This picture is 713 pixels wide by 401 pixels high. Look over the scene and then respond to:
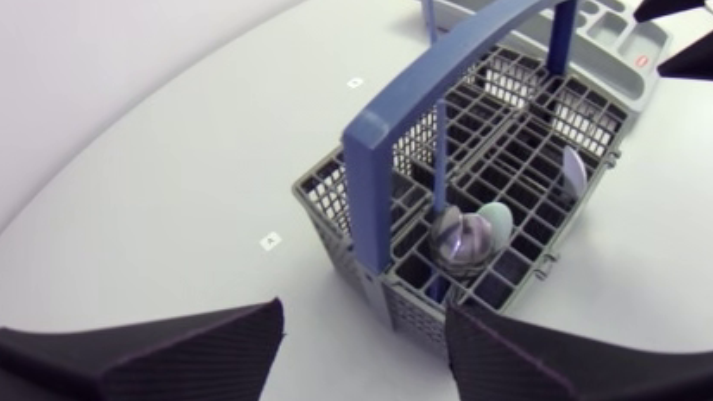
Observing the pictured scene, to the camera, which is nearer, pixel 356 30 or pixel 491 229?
pixel 491 229

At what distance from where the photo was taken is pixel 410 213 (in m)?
0.22

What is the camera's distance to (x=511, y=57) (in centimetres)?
29.9

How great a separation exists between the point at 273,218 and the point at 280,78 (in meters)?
0.23

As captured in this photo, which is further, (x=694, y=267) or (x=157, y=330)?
(x=694, y=267)

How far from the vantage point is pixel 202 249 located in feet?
1.21

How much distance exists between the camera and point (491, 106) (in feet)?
0.87

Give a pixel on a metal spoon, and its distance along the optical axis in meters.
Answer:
(466, 237), 0.184 meters

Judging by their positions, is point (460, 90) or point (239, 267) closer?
point (460, 90)

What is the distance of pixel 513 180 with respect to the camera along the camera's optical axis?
8.73 inches

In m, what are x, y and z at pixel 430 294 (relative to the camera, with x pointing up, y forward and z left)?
(-0.051, 0.205, -0.040)

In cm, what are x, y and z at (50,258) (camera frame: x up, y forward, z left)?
(-7.2, 39.6, 40.5)

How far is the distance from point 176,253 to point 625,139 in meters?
0.52

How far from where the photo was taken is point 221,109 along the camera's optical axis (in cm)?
49.1

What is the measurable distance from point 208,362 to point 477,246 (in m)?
0.15

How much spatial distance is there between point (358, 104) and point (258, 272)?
0.23 meters

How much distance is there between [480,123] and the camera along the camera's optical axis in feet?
0.83

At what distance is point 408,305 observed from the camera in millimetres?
215
